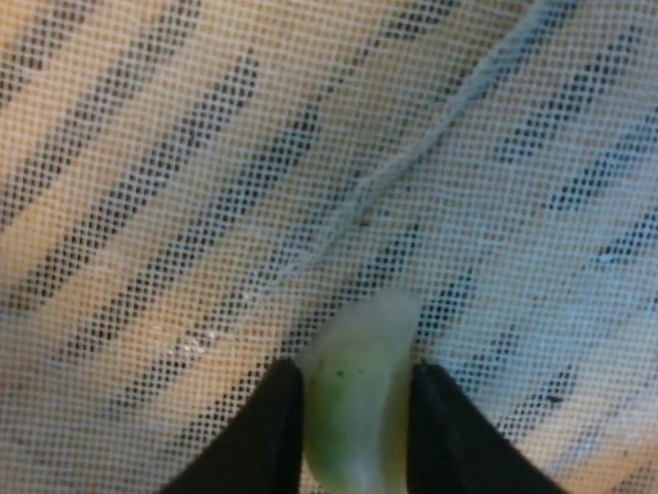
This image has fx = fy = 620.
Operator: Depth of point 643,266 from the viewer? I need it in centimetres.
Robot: 10.7 cm
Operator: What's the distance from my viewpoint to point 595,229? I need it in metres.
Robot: 0.105 m
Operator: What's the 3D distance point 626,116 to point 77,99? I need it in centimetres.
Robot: 9.0 cm
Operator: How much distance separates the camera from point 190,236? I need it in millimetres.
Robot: 106 mm
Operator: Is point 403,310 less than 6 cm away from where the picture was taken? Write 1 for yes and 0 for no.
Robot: 0
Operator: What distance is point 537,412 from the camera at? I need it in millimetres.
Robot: 115 mm
